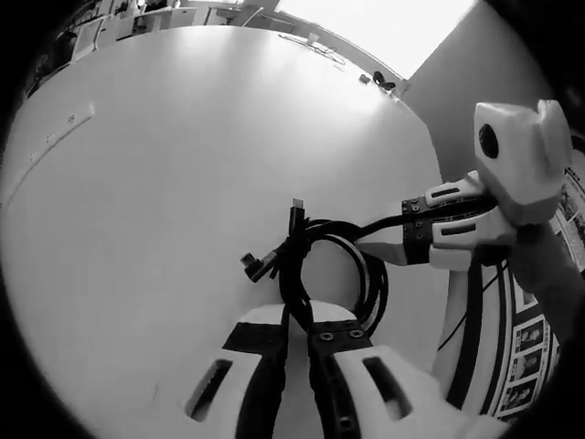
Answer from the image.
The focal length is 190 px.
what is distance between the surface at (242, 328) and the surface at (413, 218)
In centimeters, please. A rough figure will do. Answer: A string stretched from the surface at (242, 328) to the surface at (413, 218) would measure 15 cm.
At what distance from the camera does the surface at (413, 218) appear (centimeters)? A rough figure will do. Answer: The depth of the surface at (413, 218) is 14 cm.
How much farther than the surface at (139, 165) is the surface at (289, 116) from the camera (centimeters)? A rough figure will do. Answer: Relative to the surface at (139, 165), the surface at (289, 116) is further back by 13 cm.
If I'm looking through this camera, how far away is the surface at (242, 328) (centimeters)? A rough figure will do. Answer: Along the camera's viewing axis, the surface at (242, 328) is 8 cm out.
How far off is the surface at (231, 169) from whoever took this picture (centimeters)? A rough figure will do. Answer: The surface at (231, 169) lies at roughly 17 cm from the camera.
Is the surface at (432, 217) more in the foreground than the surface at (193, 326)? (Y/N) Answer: N
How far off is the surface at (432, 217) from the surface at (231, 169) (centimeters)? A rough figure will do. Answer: A string stretched from the surface at (231, 169) to the surface at (432, 217) would measure 19 cm.
